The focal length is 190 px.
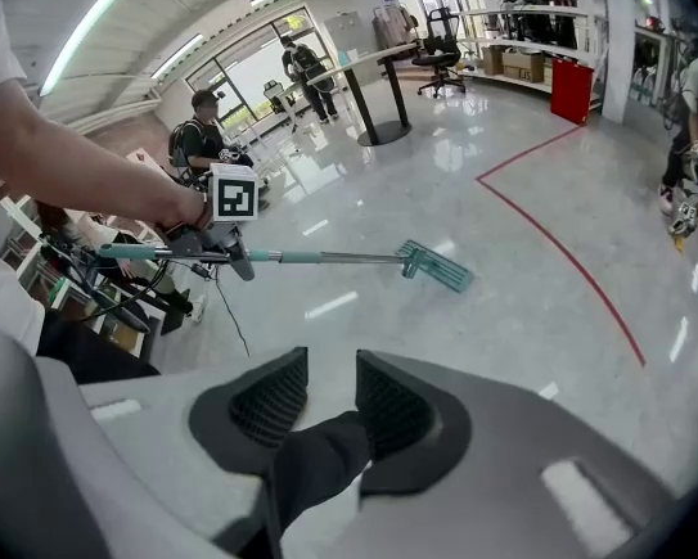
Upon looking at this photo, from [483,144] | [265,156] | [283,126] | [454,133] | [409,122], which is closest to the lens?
[483,144]

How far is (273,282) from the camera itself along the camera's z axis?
3.561 feet

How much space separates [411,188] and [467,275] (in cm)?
62.7

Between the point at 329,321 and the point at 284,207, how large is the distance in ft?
3.539

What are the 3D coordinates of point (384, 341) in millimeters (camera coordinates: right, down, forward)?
(138, 235, 731)

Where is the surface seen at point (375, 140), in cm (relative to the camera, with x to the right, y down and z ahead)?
(25.5, -118.0, 142.2)

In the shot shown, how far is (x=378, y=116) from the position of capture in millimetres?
1730

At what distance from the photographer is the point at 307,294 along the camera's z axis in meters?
0.955

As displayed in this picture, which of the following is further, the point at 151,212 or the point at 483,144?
the point at 483,144

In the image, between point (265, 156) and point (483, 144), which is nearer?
point (483, 144)

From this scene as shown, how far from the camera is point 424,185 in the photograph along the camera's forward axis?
40.50 inches

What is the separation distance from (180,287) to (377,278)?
5.924 feet

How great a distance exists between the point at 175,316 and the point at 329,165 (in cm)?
185.2

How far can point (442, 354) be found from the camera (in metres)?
0.639

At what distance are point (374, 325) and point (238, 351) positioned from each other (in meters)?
0.730

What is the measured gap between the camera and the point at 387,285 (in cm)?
83.6

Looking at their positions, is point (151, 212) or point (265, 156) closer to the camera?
point (151, 212)

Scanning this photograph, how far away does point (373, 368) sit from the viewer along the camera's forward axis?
3.74 inches

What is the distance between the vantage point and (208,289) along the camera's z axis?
1277mm

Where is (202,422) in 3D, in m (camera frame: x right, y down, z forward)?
(-0.044, 0.046, 0.044)

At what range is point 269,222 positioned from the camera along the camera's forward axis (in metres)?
1.427

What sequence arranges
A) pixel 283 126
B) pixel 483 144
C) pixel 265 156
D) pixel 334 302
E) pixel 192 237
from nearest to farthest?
pixel 192 237 → pixel 334 302 → pixel 483 144 → pixel 265 156 → pixel 283 126

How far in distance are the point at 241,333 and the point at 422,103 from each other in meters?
2.772
